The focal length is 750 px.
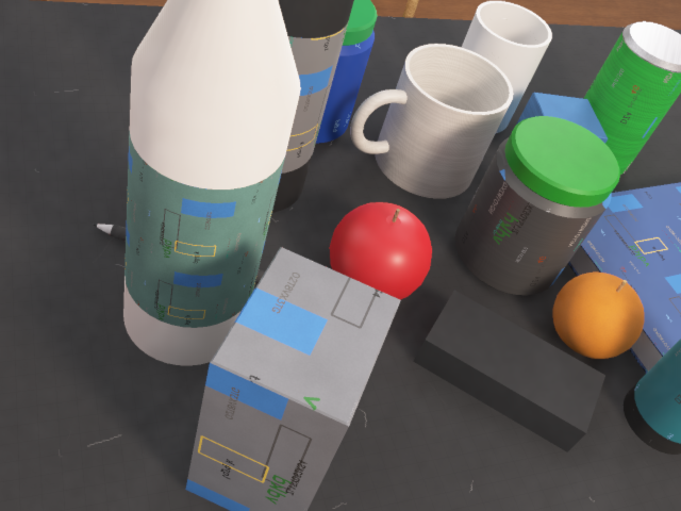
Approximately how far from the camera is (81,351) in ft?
1.454

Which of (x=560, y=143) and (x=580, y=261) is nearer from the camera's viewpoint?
(x=560, y=143)

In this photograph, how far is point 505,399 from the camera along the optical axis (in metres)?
0.474

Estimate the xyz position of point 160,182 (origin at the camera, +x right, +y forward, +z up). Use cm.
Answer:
(-8.3, 34.7, 3.4)

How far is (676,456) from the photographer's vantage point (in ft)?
1.622

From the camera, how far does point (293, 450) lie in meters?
0.336

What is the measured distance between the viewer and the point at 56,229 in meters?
0.498

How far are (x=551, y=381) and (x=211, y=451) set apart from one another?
22.8 centimetres

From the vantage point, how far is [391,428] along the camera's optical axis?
1.503 feet

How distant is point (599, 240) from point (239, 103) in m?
0.366

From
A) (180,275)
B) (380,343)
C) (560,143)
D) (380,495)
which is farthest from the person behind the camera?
(560,143)

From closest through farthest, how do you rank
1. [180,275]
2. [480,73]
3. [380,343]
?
[380,343] < [180,275] < [480,73]

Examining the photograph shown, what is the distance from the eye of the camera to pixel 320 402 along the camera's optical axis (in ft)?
1.018

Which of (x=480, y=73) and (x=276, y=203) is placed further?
(x=480, y=73)

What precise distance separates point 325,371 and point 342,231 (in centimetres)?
18.2

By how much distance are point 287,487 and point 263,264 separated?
0.192 m

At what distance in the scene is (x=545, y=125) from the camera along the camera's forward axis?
1.691 feet

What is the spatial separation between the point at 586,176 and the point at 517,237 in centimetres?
6.0

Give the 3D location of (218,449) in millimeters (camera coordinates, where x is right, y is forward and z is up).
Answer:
(-58, 360, -93)

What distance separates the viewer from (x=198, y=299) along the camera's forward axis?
0.405 metres

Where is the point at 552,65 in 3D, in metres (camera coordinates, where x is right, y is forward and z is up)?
(0.222, 0.786, 0.199)

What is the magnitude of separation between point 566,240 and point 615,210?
132 mm
